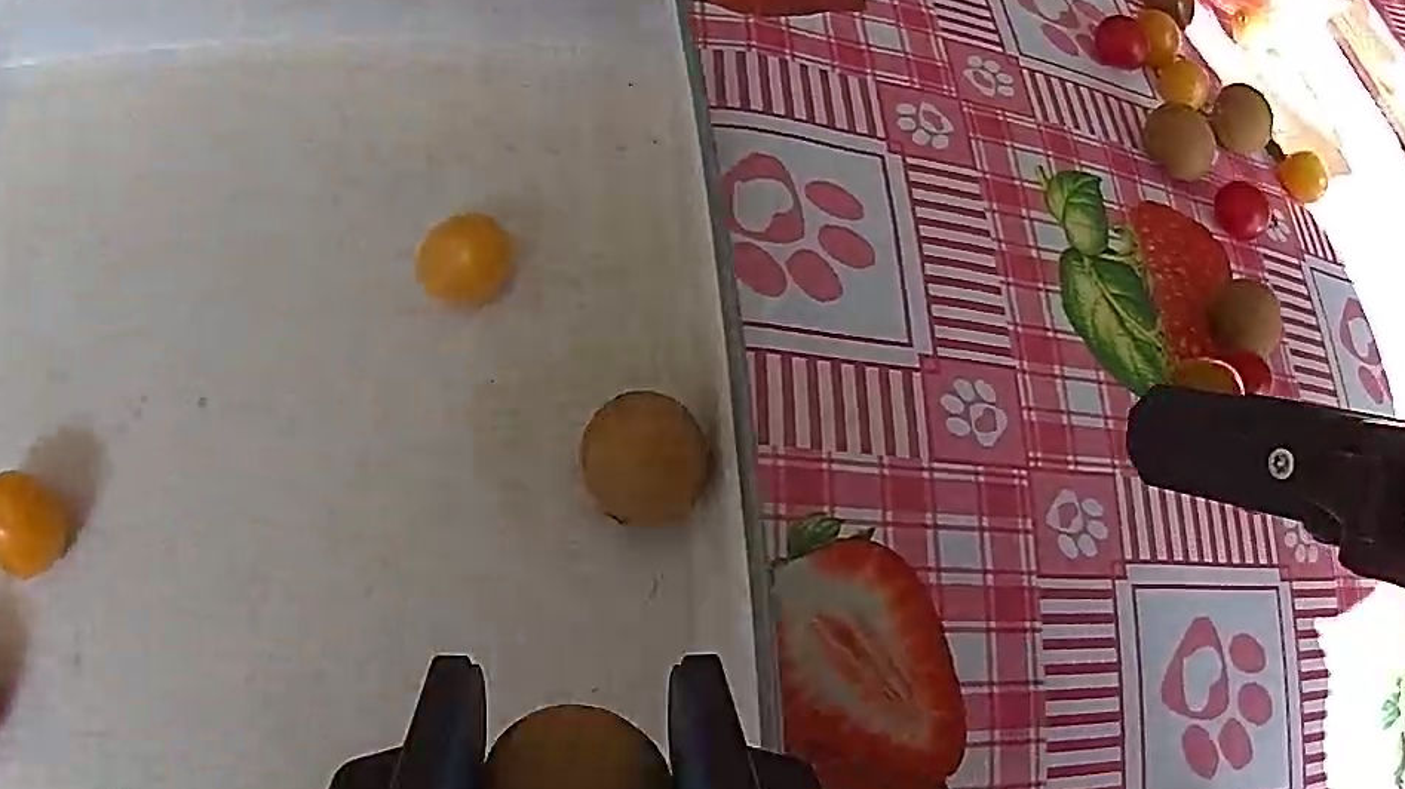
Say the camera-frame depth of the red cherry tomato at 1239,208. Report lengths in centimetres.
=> approx. 24 centimeters
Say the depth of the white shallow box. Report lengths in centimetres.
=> approx. 21 centimeters
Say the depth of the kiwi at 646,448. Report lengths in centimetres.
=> approx. 18 centimeters
